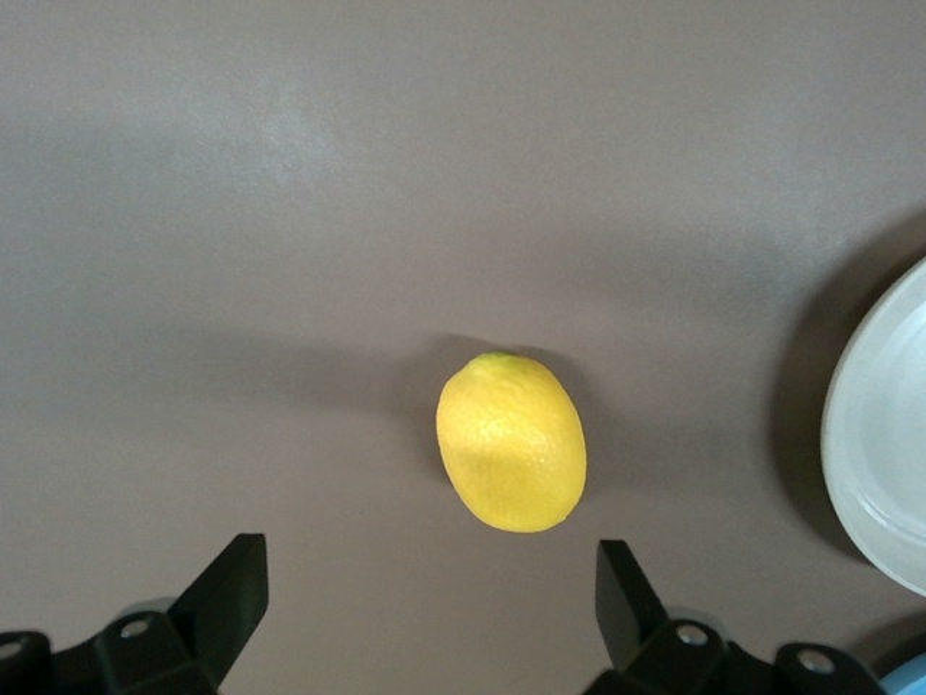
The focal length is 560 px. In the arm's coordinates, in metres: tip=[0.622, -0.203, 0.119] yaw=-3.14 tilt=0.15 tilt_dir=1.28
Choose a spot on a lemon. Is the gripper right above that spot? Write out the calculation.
Lemon: at (514, 442)
Going straight down, the gripper lands at: (450, 463)
Gap right in the image ≈ 0.026 m
Gap up in the image ≈ 0.012 m
Image right, in the arm's axes = (cos(yaw), sin(yaw)) = (cos(-3.14), sin(-3.14)) = (-1.000, -0.002)
Image up, in the arm's axes = (-sin(yaw), cos(yaw)) = (0.002, -1.000)
Move = gap right · image right + gap up · image up = 0.026 · (-1.000, -0.002) + 0.012 · (0.002, -1.000) = (-0.026, -0.012) m
New position = tip + move = (0.622, -0.203) + (-0.026, -0.012) = (0.596, -0.215) m
Distance to move = √((-0.026)² + (-0.012)²) = 0.029 m
Lined up (within 0.02 m)? 0.029 ≥ 0.02, so no
